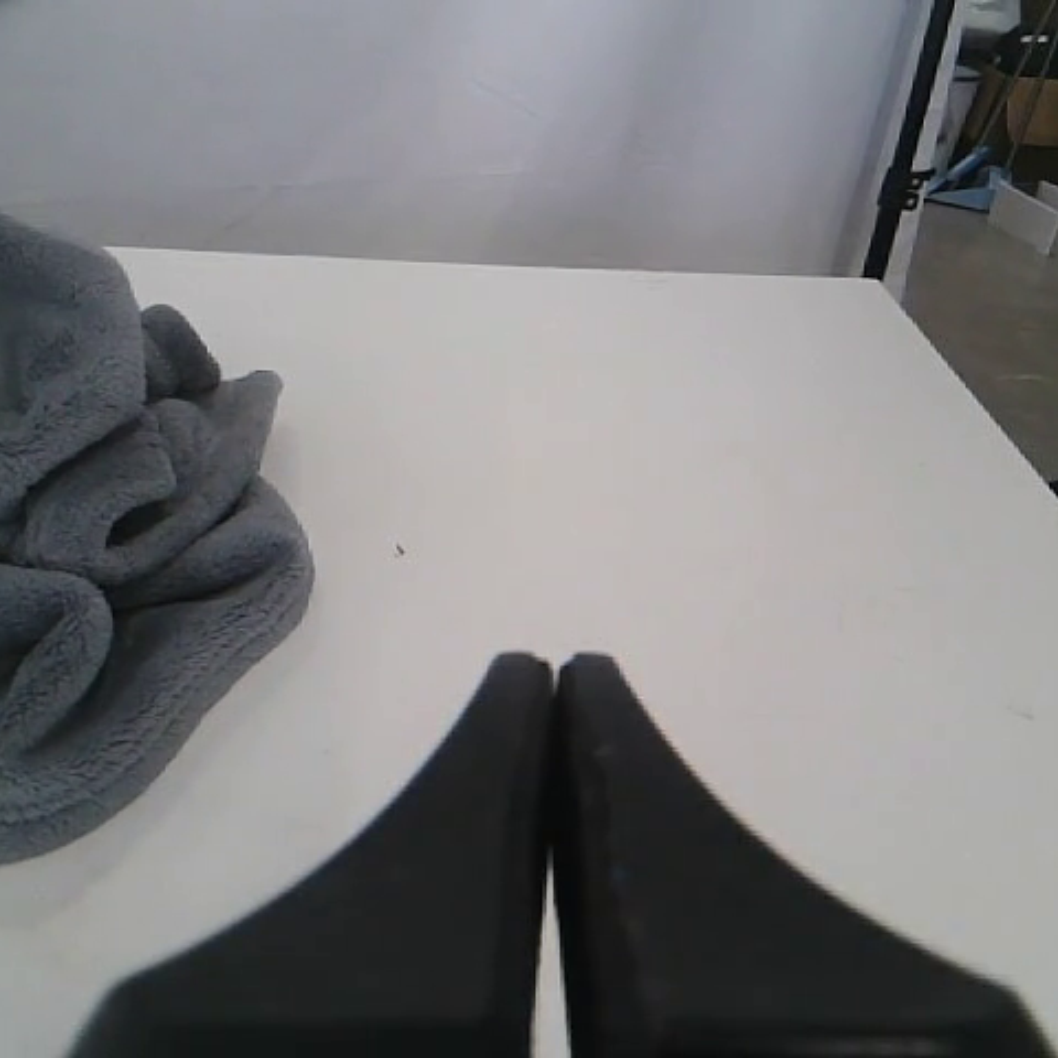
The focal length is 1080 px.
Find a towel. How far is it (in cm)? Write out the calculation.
Location: (69, 552)
Opposite edges: (74, 245), (74, 838)
Apparent size = 838 − 245 = 593 px
Physical size ≈ 19.5 cm
Depth = focal length × physical size ÷ apparent size = 1080 × 19.5 ÷ 593 = 35.5 cm
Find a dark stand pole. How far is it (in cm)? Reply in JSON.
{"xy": [902, 186], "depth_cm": 111.5}
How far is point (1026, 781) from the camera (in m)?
0.36
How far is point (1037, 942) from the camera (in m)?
0.31
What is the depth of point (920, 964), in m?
0.06
